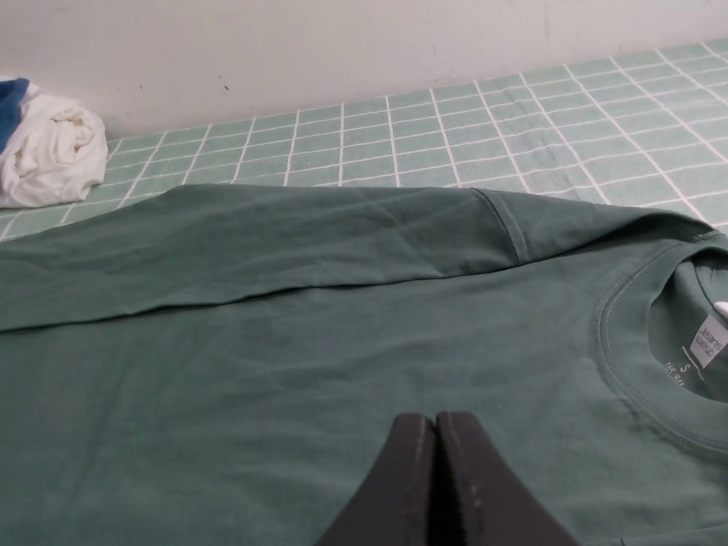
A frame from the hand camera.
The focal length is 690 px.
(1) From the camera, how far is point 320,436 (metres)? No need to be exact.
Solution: Around 0.33 m.
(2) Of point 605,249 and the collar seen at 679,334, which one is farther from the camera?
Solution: That's point 605,249.
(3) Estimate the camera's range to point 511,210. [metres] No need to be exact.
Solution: Roughly 0.43 m from the viewpoint.
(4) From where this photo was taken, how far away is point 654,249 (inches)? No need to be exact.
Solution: Roughly 16 in.
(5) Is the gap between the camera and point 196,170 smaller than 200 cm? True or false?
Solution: true
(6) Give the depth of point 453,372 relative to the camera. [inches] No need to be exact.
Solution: Close to 14 in.
